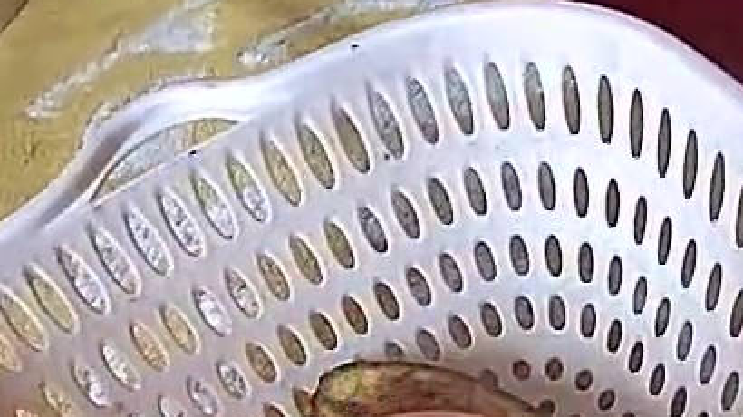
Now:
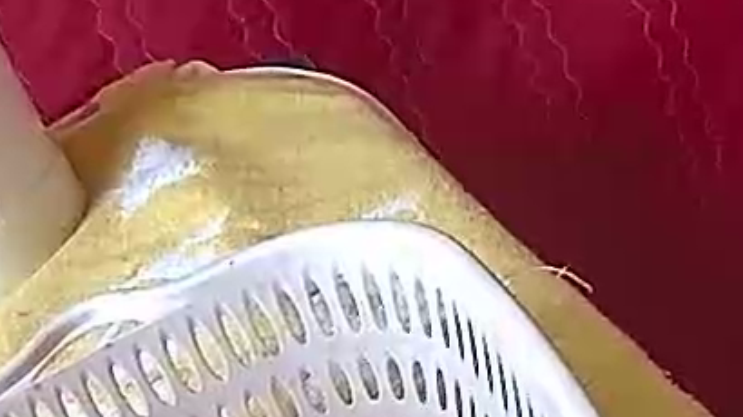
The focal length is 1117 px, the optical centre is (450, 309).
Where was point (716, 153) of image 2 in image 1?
out of view
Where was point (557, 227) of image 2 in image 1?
out of view
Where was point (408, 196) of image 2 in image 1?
out of view
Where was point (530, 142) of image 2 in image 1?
out of view
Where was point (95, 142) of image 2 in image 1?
out of view
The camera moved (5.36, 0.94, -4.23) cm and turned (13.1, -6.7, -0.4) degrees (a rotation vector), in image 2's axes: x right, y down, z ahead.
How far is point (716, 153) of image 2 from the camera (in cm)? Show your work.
Match in image 1: out of view, so can't triangulate
Depth by eye ≈ 94.4 cm
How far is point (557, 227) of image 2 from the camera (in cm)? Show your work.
Match in image 1: out of view, so can't triangulate
Depth by eye ≈ 93.5 cm
